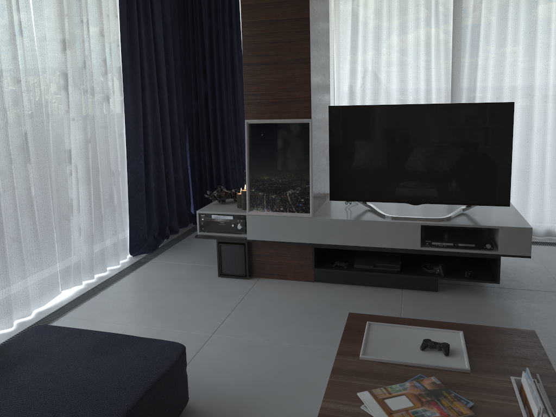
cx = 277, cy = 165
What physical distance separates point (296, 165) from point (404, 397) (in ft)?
6.55

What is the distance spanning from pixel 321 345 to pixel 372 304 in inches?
24.9

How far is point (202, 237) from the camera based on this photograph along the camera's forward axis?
12.1 feet

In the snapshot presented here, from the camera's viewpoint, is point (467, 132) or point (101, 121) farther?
point (101, 121)

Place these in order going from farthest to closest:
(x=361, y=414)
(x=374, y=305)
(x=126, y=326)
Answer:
1. (x=374, y=305)
2. (x=126, y=326)
3. (x=361, y=414)

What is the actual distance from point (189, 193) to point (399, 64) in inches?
101

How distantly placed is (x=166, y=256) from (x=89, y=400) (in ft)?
8.31

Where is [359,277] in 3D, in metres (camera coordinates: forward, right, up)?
(3.45, 0.58, -0.81)

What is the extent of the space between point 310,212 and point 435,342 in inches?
62.4

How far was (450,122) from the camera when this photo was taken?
129 inches

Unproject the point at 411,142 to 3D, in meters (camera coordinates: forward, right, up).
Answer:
(3.36, 0.93, 0.16)

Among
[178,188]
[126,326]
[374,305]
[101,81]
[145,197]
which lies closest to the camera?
[126,326]

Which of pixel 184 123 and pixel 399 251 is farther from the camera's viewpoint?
pixel 184 123

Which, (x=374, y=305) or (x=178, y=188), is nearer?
(x=374, y=305)

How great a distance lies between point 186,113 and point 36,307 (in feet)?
8.43

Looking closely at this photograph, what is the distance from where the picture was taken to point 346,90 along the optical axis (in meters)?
4.81

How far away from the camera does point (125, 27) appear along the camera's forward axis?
4.04 meters

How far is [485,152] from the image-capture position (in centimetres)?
323

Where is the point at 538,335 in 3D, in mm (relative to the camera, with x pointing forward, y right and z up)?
(2691, 1464, -955)

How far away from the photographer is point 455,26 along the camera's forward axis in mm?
4387

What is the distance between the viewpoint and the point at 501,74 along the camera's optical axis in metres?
4.30

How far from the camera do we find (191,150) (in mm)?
5230

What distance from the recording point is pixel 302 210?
3.45 meters
